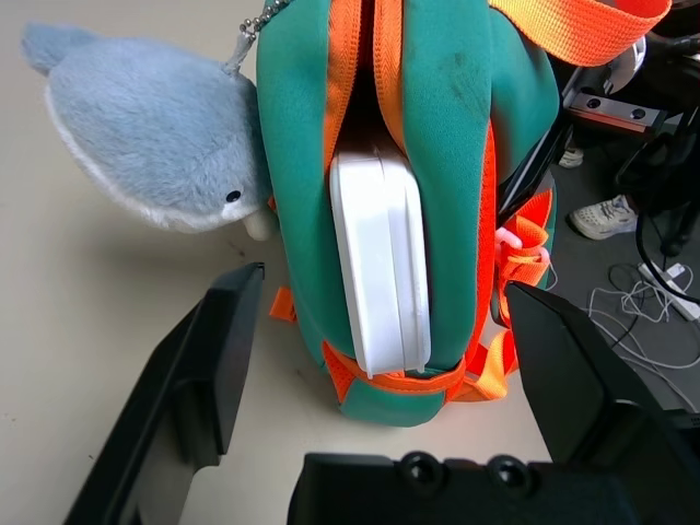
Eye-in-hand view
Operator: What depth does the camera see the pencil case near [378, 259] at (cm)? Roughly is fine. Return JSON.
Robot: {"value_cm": 15}
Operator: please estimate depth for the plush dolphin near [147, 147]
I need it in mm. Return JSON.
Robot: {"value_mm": 140}
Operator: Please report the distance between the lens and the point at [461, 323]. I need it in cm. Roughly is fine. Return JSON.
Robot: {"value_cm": 18}
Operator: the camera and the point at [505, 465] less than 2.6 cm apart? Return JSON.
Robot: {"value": false}
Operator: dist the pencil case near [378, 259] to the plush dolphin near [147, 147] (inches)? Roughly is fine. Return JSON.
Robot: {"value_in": 3}
